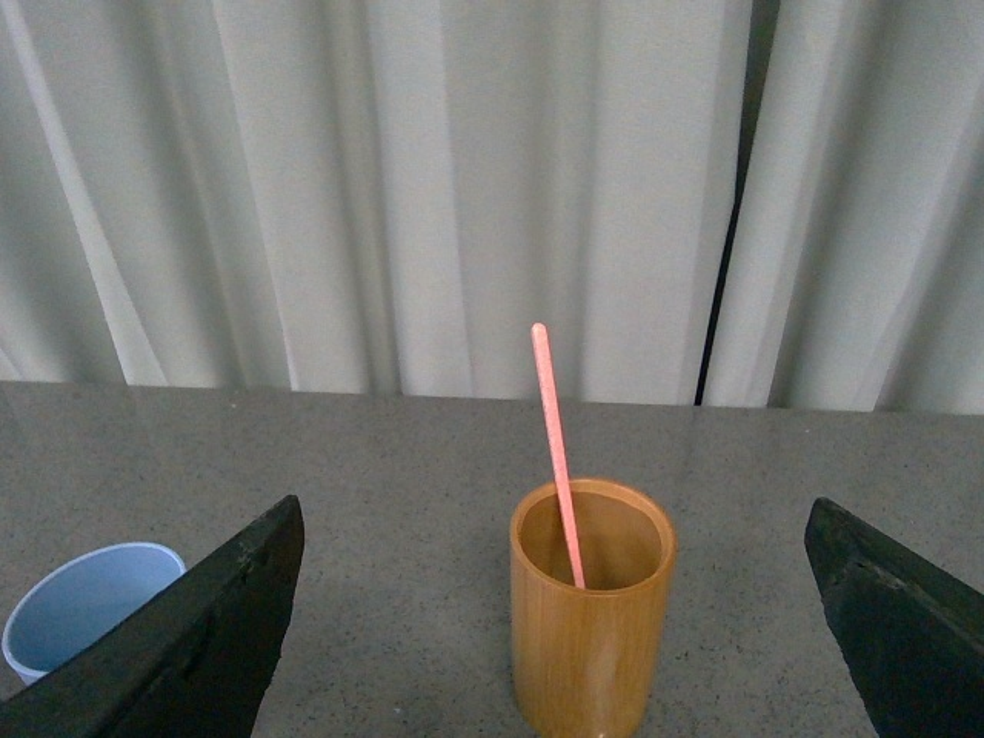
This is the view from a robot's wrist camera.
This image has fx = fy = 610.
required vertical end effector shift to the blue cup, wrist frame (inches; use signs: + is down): 7
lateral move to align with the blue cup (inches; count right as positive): -9
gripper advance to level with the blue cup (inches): 6
